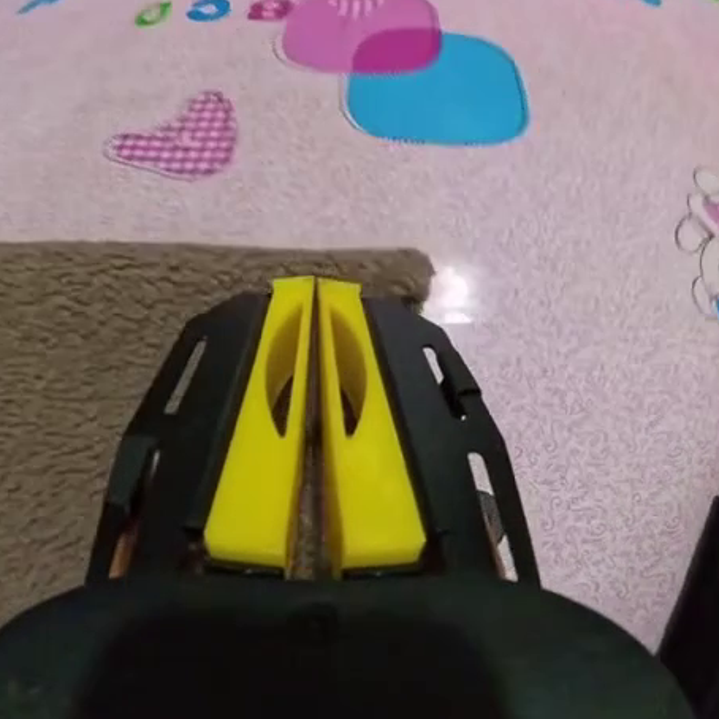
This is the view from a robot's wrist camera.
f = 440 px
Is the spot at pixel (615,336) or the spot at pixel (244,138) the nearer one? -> spot at pixel (615,336)
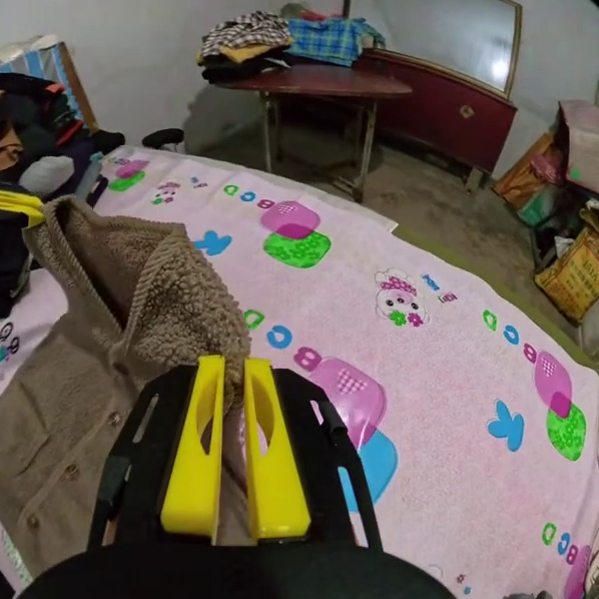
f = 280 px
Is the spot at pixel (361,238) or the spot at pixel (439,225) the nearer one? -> spot at pixel (361,238)
